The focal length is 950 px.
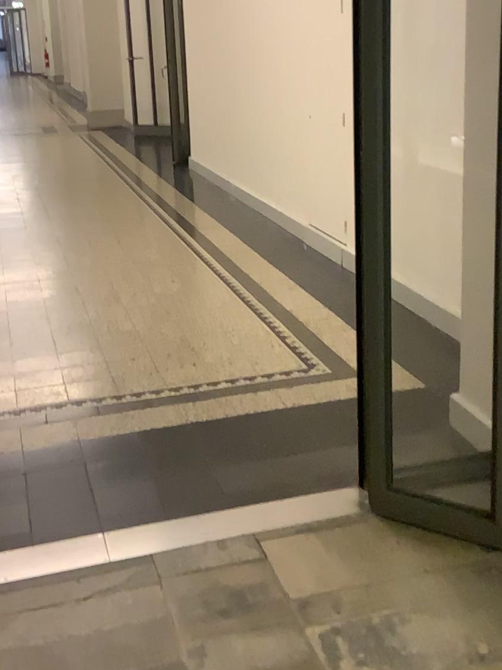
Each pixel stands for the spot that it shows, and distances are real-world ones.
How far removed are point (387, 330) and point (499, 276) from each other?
21.1 inches

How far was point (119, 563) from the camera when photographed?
275 centimetres

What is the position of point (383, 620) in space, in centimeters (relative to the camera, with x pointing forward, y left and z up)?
(246, -33, -71)

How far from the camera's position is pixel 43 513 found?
119 inches

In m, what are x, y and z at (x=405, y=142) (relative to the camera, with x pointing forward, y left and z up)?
(4.51, -0.75, 0.93)

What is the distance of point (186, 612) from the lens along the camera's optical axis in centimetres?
253

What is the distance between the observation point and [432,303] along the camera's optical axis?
15.0ft

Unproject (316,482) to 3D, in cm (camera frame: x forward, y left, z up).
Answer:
(314, -21, -47)

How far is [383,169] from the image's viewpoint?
2759 millimetres

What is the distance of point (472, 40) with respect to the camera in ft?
7.57

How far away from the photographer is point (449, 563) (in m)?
2.69

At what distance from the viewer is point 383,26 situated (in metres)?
2.55

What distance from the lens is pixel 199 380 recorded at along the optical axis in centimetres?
409

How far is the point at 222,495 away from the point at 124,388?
1.07 meters
